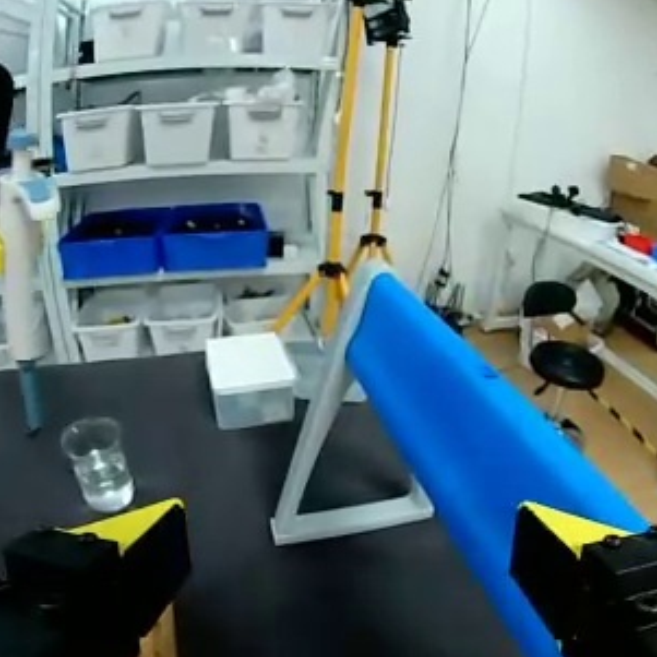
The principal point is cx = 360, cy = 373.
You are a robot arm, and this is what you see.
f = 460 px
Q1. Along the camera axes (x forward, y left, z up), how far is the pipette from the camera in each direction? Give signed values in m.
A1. (0.216, 0.187, 0.035)

